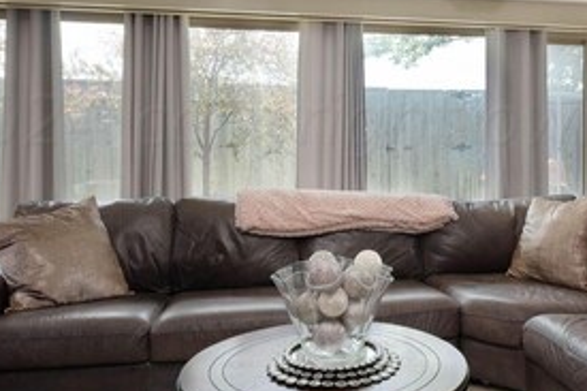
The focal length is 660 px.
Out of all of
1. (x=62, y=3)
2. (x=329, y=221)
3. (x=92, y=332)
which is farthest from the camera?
(x=62, y=3)

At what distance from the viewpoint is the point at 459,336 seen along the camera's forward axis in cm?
318

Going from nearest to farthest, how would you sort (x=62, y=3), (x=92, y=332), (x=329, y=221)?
1. (x=92, y=332)
2. (x=329, y=221)
3. (x=62, y=3)

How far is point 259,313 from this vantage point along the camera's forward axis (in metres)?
3.11

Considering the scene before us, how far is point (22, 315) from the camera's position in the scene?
3.13 metres

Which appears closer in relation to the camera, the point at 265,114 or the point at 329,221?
the point at 329,221

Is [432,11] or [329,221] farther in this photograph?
[432,11]

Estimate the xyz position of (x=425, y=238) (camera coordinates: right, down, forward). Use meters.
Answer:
(0.76, 0.24, 3.76)

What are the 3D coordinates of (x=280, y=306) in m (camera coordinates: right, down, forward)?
(-0.04, 0.50, 3.15)

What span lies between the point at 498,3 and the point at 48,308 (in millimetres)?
3622

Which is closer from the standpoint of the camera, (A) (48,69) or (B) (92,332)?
(B) (92,332)

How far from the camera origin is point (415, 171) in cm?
517

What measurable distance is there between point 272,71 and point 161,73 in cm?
78

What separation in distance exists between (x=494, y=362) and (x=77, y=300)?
192 centimetres

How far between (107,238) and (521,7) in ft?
11.1

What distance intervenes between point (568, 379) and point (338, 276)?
1.01 m

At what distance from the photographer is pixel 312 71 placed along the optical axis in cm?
493

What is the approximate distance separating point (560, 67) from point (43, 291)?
4094 millimetres

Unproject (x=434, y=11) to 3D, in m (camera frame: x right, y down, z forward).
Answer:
(1.05, -1.37, 4.75)

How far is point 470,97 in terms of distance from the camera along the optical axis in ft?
16.9

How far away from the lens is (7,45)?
4852 mm

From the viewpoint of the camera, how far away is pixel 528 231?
3.52m

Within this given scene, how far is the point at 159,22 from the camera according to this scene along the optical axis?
15.9ft
